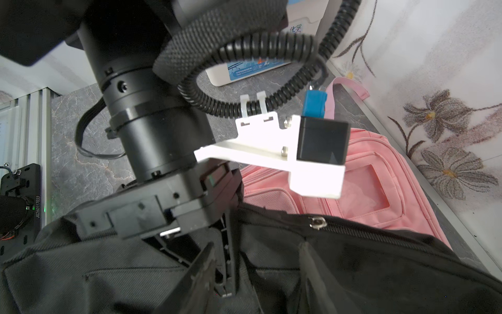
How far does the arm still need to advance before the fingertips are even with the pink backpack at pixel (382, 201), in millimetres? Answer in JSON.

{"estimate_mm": 157}

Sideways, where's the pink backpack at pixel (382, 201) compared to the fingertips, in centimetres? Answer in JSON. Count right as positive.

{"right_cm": 20.0}

